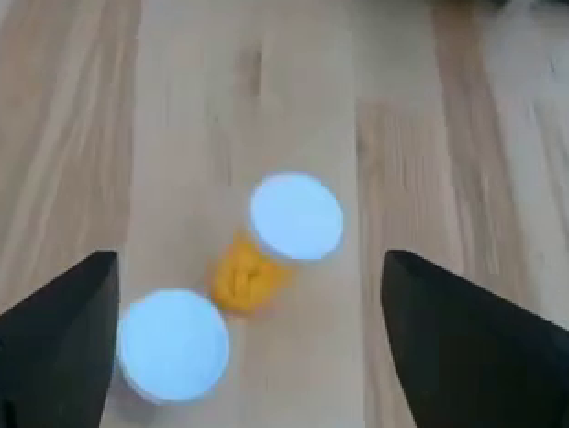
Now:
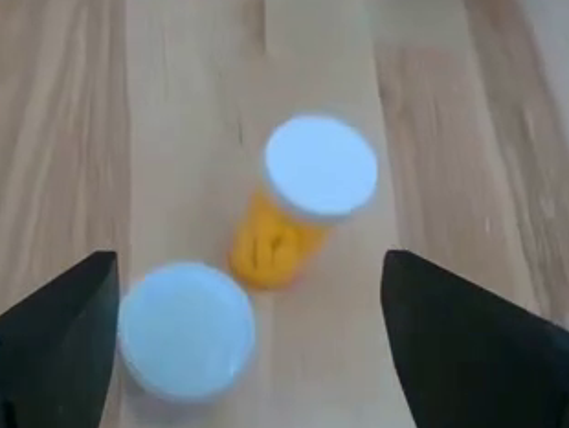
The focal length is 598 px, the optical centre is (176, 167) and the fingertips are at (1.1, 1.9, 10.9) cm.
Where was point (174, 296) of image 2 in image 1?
[164, 318]
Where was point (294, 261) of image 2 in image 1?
[267, 293]
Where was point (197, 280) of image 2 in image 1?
[183, 305]
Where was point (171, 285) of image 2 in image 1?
[161, 309]
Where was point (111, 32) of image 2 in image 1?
[122, 69]
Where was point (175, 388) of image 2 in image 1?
[161, 393]
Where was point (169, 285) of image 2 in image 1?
[159, 308]
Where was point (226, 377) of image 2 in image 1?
[205, 387]
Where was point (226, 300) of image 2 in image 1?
[206, 323]
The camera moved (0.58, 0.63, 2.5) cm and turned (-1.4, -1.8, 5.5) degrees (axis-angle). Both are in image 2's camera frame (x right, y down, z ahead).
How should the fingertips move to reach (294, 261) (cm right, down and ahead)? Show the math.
Same point in image 1: (267, 293)
Lens distortion: small
Without the rotation = (267, 293) rotated by (1.4, 1.8, -5.5) degrees = (297, 268)
Shift in y = 268 − 261 = 7 px, too small to triangulate
Estimated depth ≈ 16.9 cm
Right of the camera = (x − centre x) × depth ÷ focal length = (294 − 176) × 16.9 ÷ 598 = 3.3 cm
Down from the camera = (y − centre y) × depth ÷ focal length = (261 − 167) × 16.9 ÷ 598 = 2.7 cm
From the fingertips = (right, down, depth) − fingertips = (3.3, 2.7, 16.9) − (1.1, 1.9, 10.9) = (2.2, 0.8, 6.0) cm
Would closing now pinch that exact spot? no
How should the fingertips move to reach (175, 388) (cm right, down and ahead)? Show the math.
Same point in image 1: (161, 393)
Lens distortion: small
Without the rotation = (161, 393) rotated by (1.4, 1.8, -5.5) degrees = (201, 376)
Shift in x = 201 − 175 = 26 px
Pixels from centre = 201 − 176 = 25 px
Depth = (focal length × move right − pixels from centre × move ahead) ÷ shift = (598 × 0.58 − 25 × 2.5) ÷ 26 = (346.84 − 62.5) ÷ 26 = 284.34 ÷ 26 = 10.9 cm
Right of the camera = (x − centre x) × depth ÷ focal length = (175 − 176) × 10.9 ÷ 598 = 0.0 cm
Down from the camera = (y − centre y) × depth ÷ focal length = (388 − 167) × 10.9 ÷ 598 = 4.0 cm
From the fingertips = (right, down, depth) − fingertips = (0.0, 4.0, 10.9) − (1.1, 1.9, 10.9) = (-1.1, 2.1, 0.0) cm
Would closing now pinch that exact spot? no
